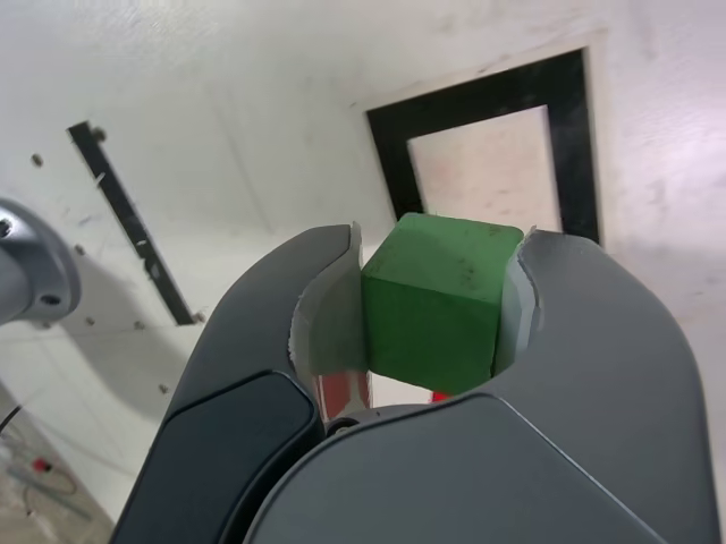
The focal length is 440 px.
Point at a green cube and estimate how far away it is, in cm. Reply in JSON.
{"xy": [420, 322], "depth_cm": 11.3}
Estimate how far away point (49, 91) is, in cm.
26.4
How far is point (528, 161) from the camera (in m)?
0.202
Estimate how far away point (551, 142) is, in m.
0.195
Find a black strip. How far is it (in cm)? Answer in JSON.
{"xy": [82, 135], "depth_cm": 27.3}
